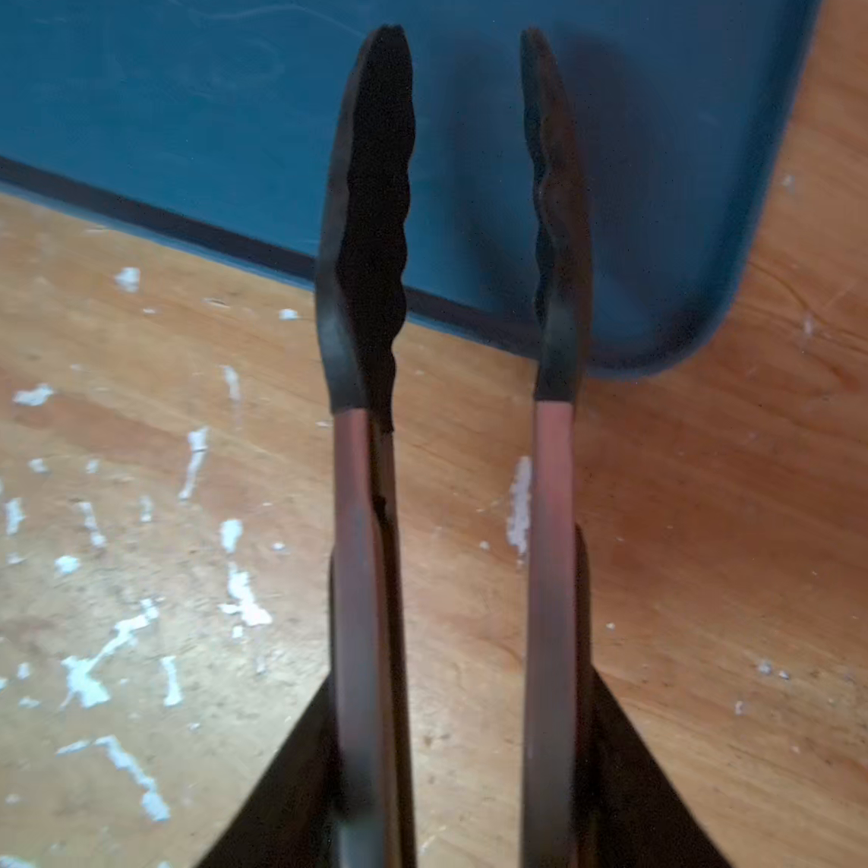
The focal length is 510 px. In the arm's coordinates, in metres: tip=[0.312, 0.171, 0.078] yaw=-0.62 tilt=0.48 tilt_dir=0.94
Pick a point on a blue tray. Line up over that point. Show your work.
Blue tray: pixel (127, 87)
Spot straight below the gripper: (465, 578)
Gap right in the image ≈ -0.102 m
Gap up in the image ≈ 0.138 m
Image right, in the arm's axes = (cos(yaw), sin(yaw)) = (cos(-0.62), sin(-0.62)) = (0.814, -0.581)
Image up, in the arm's axes = (-sin(yaw), cos(yaw)) = (0.581, 0.814)
Move = gap right × image right + gap up × image up = -0.102 × (0.814, -0.581) + 0.138 × (0.581, 0.814) = (-0.003, 0.172) m
Goal = tip + move = (0.312, 0.171) + (-0.003, 0.172) = (0.309, 0.343) m
Distance to move = √((-0.003)² + 0.172²) = 0.172 m
Already lined up (within 0.02 m)? 0.172 ≥ 0.02, so no
